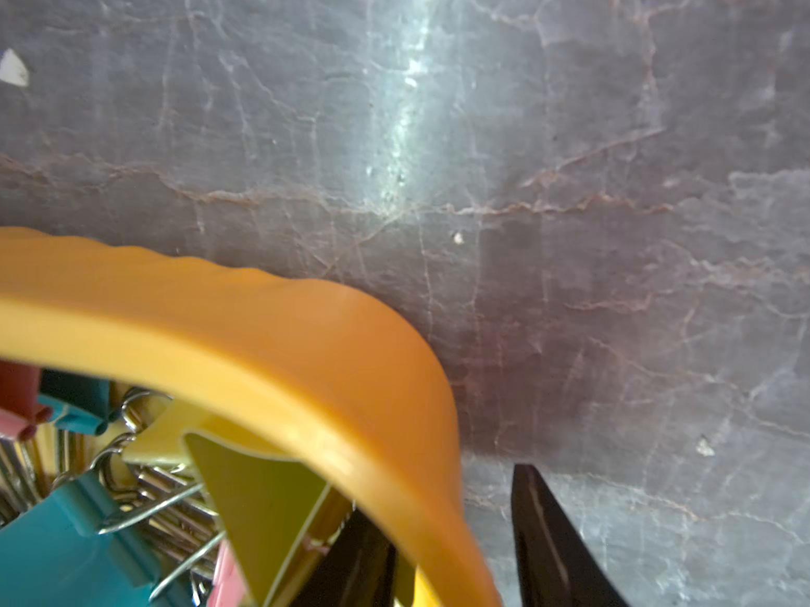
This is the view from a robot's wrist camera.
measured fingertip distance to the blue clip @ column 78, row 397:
0.112 m
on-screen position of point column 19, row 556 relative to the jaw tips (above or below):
below
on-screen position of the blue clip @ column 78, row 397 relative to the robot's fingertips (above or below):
above
